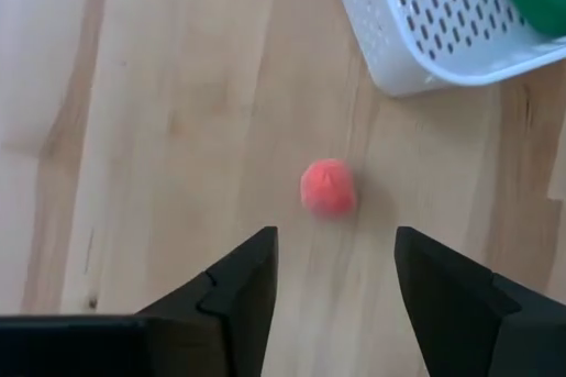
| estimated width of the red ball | 0.029 m |
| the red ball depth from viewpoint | 0.187 m |
